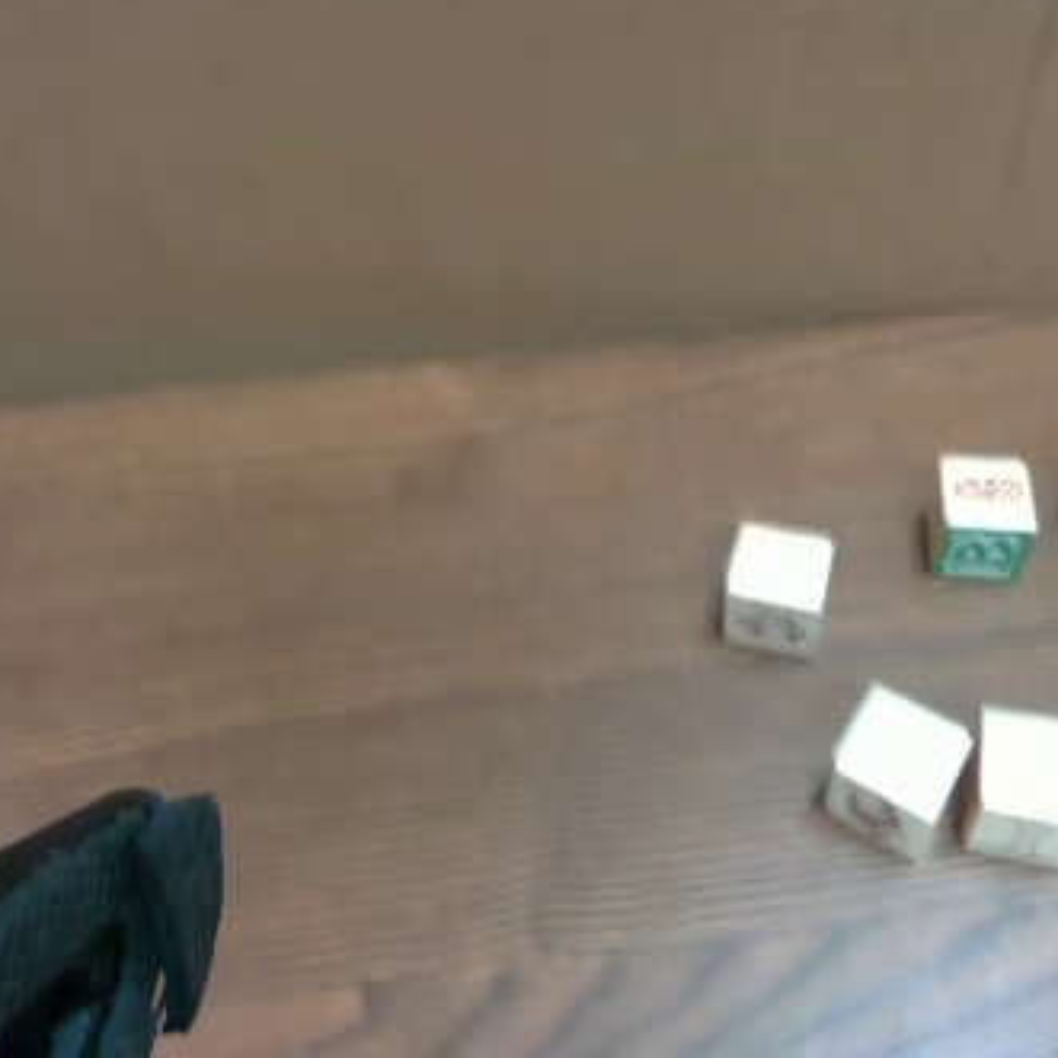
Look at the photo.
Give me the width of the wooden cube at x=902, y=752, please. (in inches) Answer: Something like 1.3 in.
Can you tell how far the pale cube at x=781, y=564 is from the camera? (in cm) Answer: 33.4 cm or so.
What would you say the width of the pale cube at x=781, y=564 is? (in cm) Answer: Roughly 3.0 cm.
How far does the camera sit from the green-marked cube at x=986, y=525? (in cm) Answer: About 34.4 cm.
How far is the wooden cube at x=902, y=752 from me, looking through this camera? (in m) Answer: Close to 0.291 m.
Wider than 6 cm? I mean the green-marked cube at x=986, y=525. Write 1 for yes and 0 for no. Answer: 0
